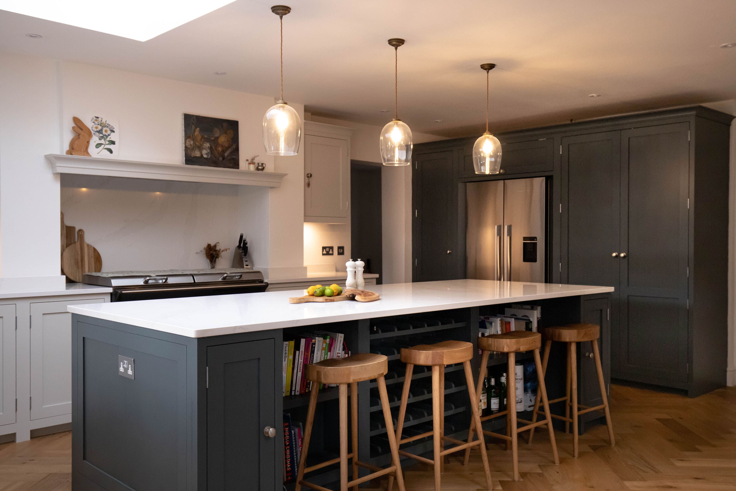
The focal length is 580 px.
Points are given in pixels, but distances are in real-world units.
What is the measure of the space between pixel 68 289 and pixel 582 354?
128 inches

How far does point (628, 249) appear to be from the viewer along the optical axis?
15.8 feet

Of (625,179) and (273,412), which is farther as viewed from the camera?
(625,179)

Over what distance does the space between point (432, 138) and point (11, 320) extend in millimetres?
4652

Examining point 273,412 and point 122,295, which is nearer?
point 273,412

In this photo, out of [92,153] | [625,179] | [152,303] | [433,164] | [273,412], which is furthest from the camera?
[433,164]

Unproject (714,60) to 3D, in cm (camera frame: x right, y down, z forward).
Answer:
(229, -123, 385)

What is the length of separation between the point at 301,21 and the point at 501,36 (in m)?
1.18

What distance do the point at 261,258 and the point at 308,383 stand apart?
2.50m

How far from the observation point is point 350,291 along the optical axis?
3.02 meters

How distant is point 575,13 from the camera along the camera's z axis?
3.06 m

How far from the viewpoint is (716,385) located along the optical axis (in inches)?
190

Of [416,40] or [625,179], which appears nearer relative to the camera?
[416,40]

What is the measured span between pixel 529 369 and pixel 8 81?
12.5 ft

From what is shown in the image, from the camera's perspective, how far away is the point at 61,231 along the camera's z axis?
4.14 metres

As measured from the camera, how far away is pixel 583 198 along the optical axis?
201 inches

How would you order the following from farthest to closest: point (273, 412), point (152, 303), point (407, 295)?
point (407, 295), point (152, 303), point (273, 412)

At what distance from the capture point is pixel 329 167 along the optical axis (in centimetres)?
544

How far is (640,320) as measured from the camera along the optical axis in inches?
187

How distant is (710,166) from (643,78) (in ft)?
3.34

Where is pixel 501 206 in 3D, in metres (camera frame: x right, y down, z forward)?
(1.30, -0.37, 5.66)

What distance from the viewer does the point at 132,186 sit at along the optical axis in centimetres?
457

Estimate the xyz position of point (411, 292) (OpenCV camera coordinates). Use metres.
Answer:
(0.26, 0.28, 3.42)
